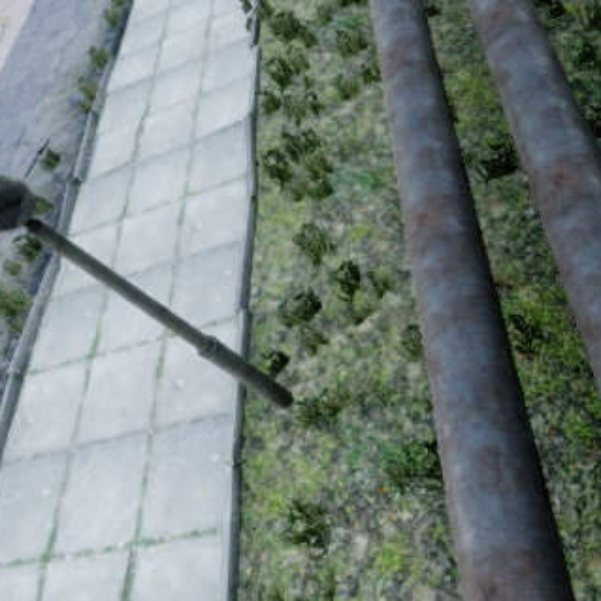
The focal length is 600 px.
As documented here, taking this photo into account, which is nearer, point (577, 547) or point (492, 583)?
point (492, 583)

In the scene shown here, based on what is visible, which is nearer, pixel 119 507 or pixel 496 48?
pixel 496 48

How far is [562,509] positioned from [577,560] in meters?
0.31

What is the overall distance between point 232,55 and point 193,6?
223 centimetres

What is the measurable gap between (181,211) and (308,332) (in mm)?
2955

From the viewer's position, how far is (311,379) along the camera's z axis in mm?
5912

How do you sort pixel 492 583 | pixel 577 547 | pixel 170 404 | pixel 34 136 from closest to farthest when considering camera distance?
pixel 492 583 < pixel 577 547 < pixel 170 404 < pixel 34 136

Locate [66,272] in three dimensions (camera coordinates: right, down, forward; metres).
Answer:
(-3.10, -0.46, 8.36)

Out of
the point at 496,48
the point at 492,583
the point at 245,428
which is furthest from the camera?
the point at 245,428

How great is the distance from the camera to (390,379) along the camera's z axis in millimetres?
5537

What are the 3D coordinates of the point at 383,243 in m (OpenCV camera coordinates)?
(0.87, -0.62, 6.19)

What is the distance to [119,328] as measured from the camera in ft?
24.3

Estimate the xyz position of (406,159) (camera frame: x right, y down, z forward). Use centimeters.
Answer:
(90, -120, 489)

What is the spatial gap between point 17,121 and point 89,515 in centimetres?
789

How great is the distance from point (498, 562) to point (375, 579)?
1745 mm

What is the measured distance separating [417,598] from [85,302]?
5167 millimetres

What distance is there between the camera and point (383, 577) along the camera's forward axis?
4923mm

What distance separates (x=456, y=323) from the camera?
4.05 meters

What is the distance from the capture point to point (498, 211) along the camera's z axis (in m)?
5.72

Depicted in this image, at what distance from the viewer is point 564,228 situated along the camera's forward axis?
402cm

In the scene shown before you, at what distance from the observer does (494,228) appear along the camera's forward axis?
223 inches

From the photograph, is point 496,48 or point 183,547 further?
point 183,547

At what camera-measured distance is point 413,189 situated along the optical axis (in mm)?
4709
